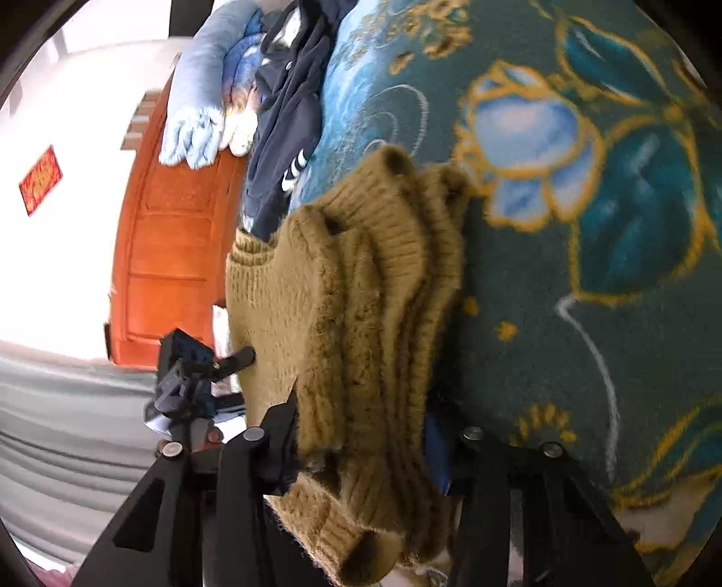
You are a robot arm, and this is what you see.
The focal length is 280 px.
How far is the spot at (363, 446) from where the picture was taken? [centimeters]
8.9 centimeters.
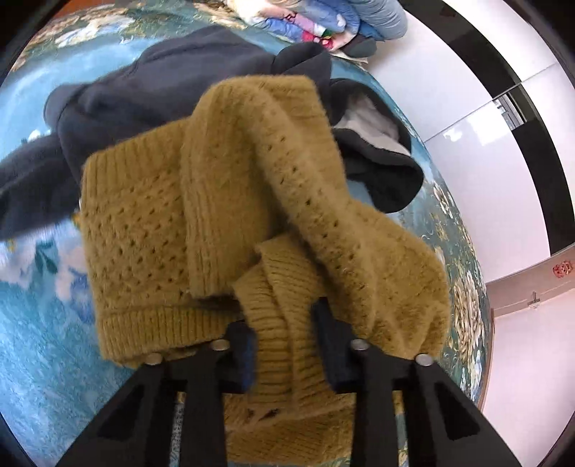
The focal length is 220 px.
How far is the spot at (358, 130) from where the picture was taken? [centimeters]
24.7 centimeters.
